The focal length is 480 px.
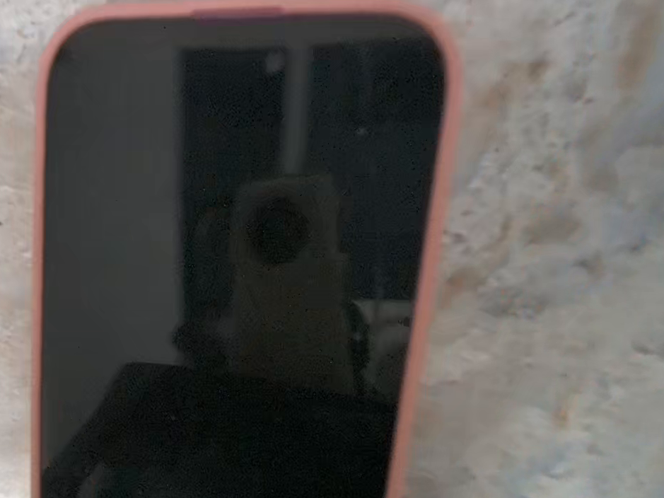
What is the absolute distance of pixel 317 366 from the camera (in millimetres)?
89

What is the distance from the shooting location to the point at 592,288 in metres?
0.11

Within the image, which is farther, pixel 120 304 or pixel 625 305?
pixel 625 305

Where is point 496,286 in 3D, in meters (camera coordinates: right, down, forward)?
(0.029, 0.008, 0.106)

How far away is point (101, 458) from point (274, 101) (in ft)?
0.24

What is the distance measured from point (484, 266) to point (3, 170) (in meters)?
0.10

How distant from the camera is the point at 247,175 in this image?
8.7cm

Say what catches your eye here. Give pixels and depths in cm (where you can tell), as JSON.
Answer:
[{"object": "phone", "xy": [221, 297], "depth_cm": 8.7}, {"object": "pink case", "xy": [118, 10]}]

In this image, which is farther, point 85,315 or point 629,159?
point 629,159

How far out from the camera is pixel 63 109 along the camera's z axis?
0.08 m

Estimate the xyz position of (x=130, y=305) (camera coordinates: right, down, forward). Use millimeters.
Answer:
(-38, 10, 85)

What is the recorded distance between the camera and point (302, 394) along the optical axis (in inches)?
3.51

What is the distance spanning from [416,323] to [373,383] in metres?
0.01

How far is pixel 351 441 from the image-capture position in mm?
90

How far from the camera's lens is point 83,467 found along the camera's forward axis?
8.5 cm

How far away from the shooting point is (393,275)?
0.09 metres

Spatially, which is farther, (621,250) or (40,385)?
(621,250)

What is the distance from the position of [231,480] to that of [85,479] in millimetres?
31
